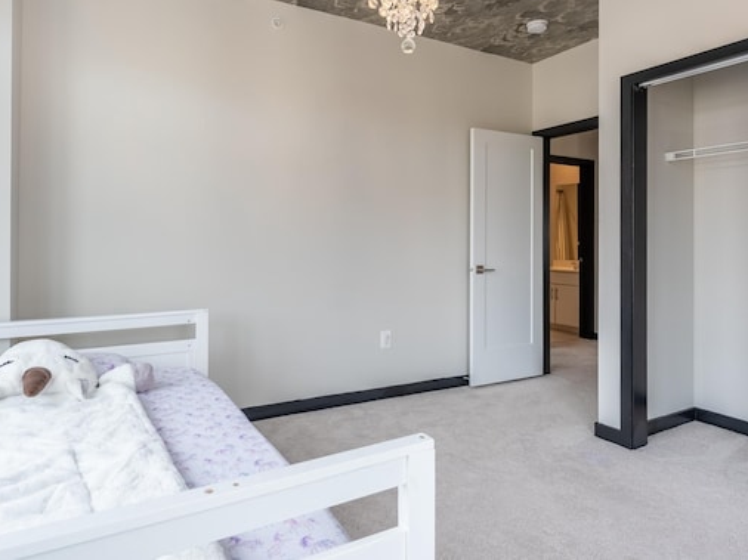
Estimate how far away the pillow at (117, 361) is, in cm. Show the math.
Opposite edges: (86, 356), (155, 377)
Physical span ≈ 29.5 cm
Span in pixels = √((155 - 86)² + (377 - 356)²) = 72 px
Focal length ≈ 500 px
Distance = focal length × physical span / span in pixels = 500 × 29.5 / 72 = 204.9 cm
